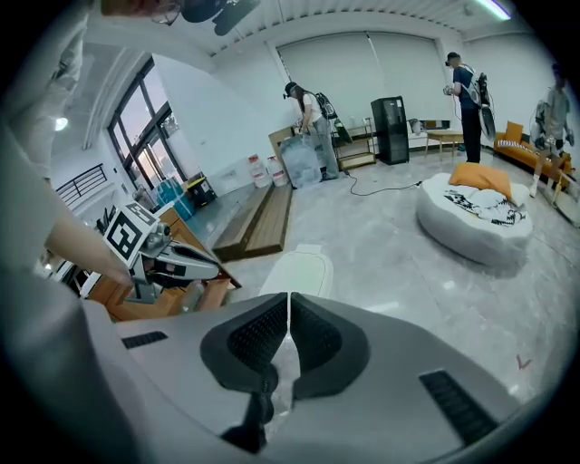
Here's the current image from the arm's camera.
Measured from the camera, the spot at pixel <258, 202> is 1.8 m away.
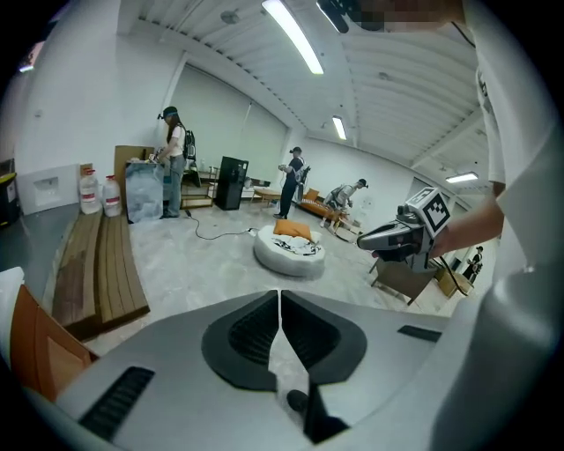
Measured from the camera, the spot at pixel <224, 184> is 2.5 m away.
